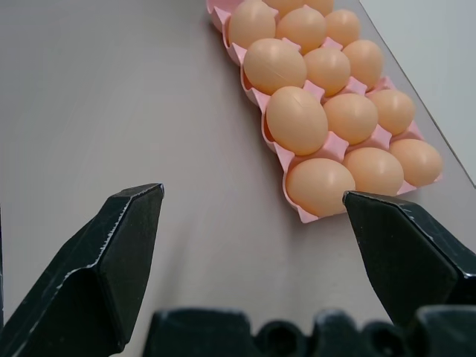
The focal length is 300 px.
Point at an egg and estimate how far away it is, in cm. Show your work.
Position in the image: (420, 160)
Edges: (407, 139), (431, 183)
Apparent size = sqrt((431 - 407)^2 + (183 - 139)^2) = 50 px
Physical size: about 3.8 cm
Distance = focal length * physical size / apparent size = 300 * 3.8 / 50 = 22.8 cm
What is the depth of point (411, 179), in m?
0.220
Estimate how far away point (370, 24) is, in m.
0.348
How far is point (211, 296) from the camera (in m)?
0.174
